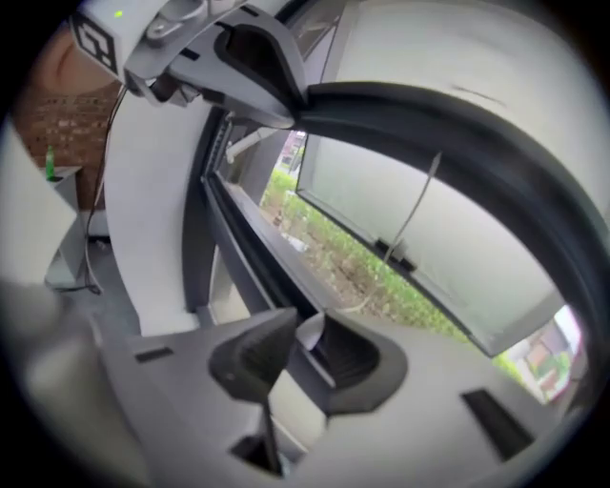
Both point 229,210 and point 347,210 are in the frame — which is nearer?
point 229,210

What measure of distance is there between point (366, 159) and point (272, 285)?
1.257 feet

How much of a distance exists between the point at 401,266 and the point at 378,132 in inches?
13.11

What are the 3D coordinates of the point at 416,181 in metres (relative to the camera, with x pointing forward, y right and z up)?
(0.269, 0.247, 0.132)

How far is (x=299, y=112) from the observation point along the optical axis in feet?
0.314

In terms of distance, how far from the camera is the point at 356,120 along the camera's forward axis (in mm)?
71

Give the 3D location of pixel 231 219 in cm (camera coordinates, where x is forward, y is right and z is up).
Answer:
(20.3, -11.7, 3.0)

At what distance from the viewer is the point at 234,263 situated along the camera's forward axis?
0.592ft

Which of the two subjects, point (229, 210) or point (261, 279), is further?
point (229, 210)

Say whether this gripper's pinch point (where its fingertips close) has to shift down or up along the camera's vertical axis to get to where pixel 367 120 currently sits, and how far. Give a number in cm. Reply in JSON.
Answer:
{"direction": "up", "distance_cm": 12.3}

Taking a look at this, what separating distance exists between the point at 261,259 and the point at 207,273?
0.545m

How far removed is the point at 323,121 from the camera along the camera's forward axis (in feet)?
0.287

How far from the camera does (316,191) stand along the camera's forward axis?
50.6cm

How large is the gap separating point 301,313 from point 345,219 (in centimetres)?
34.2

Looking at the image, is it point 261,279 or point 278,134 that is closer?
point 261,279

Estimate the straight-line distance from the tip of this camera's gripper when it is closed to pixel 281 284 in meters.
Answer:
0.039

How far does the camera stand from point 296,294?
129 millimetres

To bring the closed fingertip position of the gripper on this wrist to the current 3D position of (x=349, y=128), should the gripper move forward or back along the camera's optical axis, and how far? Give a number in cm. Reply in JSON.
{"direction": "back", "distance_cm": 3.0}

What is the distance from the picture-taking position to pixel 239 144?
31.5 cm

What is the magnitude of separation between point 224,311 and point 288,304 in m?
0.728

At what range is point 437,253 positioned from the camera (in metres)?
0.266

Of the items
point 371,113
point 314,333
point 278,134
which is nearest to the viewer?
point 371,113

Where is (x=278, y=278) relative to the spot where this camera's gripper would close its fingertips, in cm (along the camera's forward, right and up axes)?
(3.6, -2.2, 1.2)

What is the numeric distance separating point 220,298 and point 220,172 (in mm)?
643

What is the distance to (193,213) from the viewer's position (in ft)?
1.215

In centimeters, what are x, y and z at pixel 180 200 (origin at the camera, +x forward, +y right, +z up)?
(34.0, -38.0, 11.6)

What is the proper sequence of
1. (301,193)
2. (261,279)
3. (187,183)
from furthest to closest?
(301,193), (187,183), (261,279)
